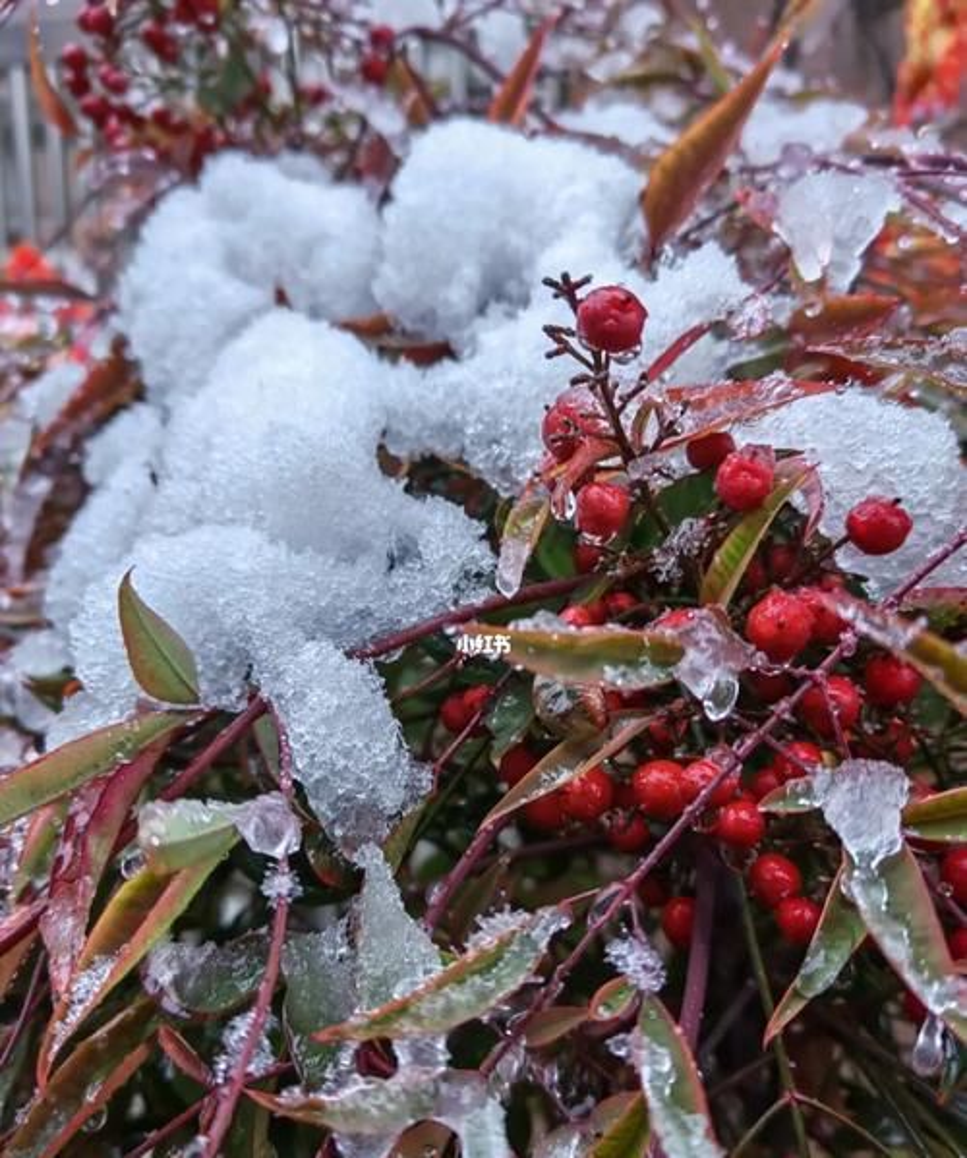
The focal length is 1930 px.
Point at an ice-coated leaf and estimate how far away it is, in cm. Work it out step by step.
Pixel: (87, 861)
Endpoints: (55, 992), (147, 749)
Size in pixels = √((147 - 55)² + (992 - 749)²) = 260 px
True size ≈ 2.9 cm
Distance from the camera = focal length × true size / size in pixels = 1930 × 2.9 / 260 = 21.5 cm
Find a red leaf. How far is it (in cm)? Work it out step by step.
Pixel: (521, 80)
Endpoints: (499, 122), (552, 16)
Size in pixels = √((552 - 499)² + (122 - 16)²) = 119 px
True size ≈ 1.9 cm
Distance from the camera = focal length × true size / size in pixels = 1930 × 1.9 / 119 = 30.8 cm
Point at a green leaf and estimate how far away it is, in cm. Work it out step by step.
Pixel: (459, 984)
Endpoints: (318, 1041), (565, 923)
Size in pixels = √((565 - 318)² + (1041 - 923)²) = 274 px
True size ≈ 2.7 cm
Distance from the camera = focal length × true size / size in pixels = 1930 × 2.7 / 274 = 19.0 cm
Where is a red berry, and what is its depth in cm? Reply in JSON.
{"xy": [612, 319], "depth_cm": 20.4}
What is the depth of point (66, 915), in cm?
20.9
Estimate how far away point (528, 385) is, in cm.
24.9
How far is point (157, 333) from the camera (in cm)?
30.8
